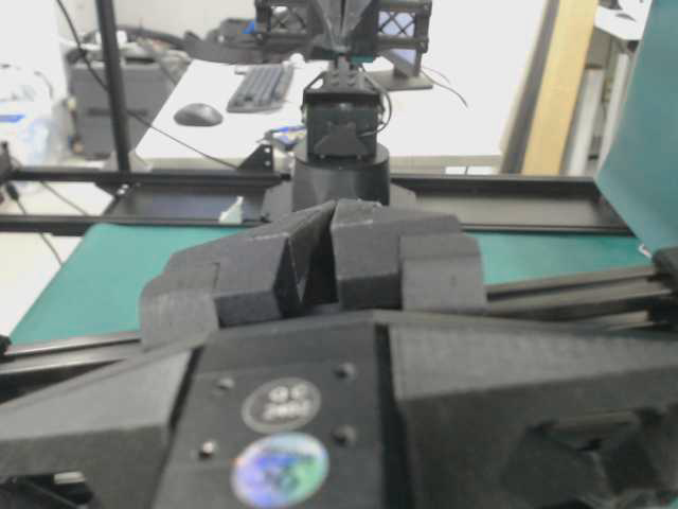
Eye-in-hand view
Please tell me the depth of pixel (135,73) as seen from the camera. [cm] 211.7 cm
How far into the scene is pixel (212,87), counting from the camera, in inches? 50.8 in
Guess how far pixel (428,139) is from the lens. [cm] 118.8 cm
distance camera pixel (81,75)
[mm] 2336 mm
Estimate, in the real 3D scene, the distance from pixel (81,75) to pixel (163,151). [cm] 153.7 cm
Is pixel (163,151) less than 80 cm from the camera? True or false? false
